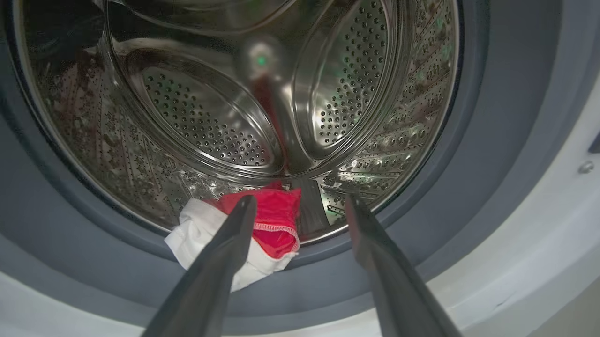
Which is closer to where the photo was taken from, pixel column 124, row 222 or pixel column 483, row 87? Pixel column 483, row 87
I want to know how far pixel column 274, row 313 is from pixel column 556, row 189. 23.8 cm
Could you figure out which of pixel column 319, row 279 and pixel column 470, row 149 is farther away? Pixel column 319, row 279
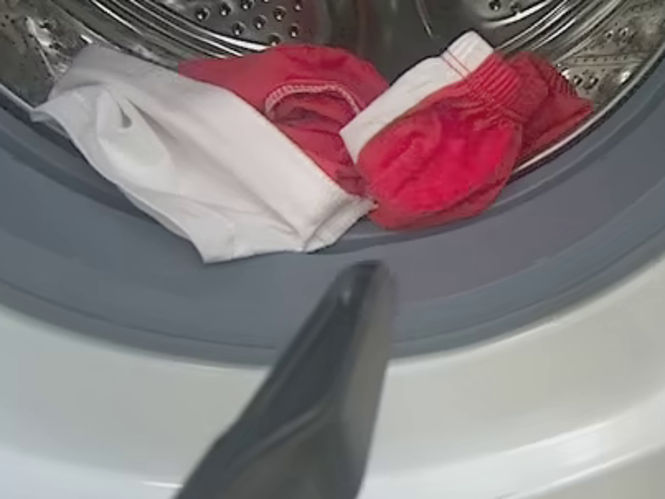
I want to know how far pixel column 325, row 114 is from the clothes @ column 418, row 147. 4.2 cm
